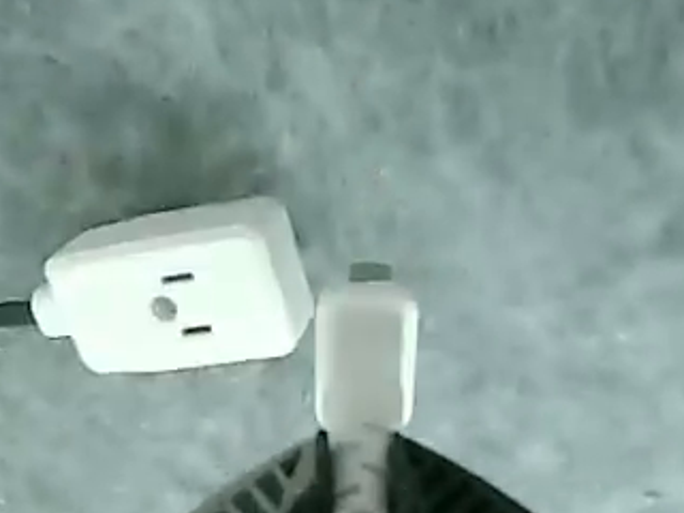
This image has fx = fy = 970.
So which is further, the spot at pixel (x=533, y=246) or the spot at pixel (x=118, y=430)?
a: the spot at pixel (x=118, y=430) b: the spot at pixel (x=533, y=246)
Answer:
a
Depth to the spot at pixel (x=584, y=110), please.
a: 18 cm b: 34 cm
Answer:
a
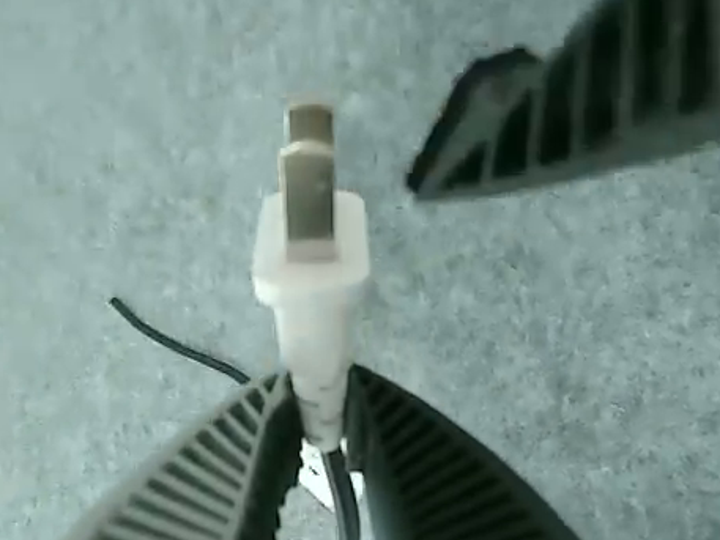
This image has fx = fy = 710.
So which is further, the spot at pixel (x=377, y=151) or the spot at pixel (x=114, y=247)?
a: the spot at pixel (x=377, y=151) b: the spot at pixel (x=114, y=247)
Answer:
b
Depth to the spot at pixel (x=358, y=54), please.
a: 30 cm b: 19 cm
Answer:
a
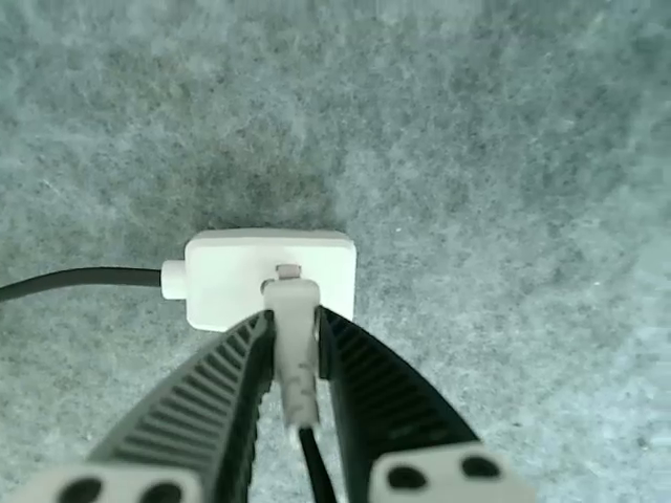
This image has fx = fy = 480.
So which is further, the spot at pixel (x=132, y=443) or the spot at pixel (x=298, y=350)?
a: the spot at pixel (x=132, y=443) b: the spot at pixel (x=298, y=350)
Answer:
b
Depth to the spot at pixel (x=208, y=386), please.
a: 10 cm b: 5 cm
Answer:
a
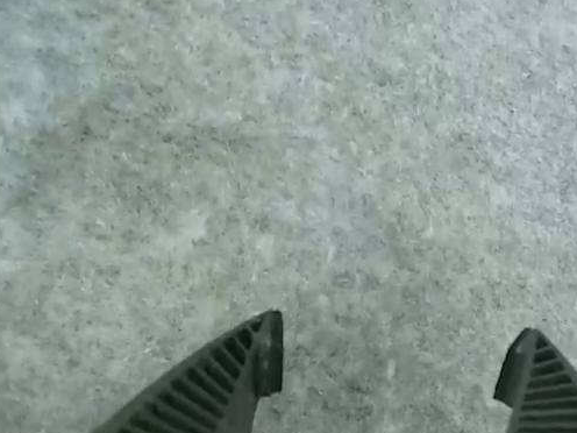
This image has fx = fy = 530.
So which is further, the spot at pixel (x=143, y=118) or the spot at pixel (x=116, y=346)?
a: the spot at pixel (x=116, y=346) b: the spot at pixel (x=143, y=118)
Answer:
b
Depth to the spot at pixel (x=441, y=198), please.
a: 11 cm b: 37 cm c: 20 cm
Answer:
c
